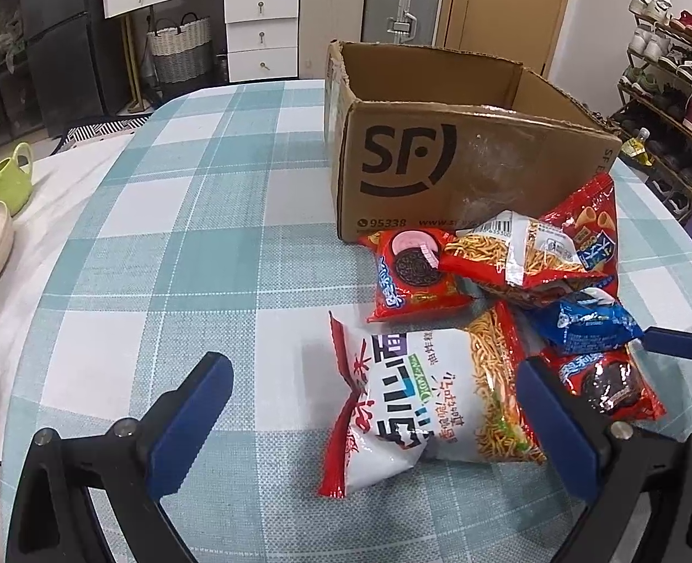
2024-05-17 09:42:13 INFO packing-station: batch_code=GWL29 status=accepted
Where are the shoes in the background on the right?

The shoes are on the shelves of a rack.

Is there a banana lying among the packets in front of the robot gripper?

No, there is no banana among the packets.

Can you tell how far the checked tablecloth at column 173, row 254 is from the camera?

Roughly 0.289 meters from the viewpoint.

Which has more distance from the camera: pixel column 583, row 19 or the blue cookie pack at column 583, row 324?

Pixel column 583, row 19 is the farther one.

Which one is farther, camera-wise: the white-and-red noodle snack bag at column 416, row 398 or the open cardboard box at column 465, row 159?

That's the open cardboard box.

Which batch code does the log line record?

The log line records the batch code GWL29.

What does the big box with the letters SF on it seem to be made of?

Brown cardboard

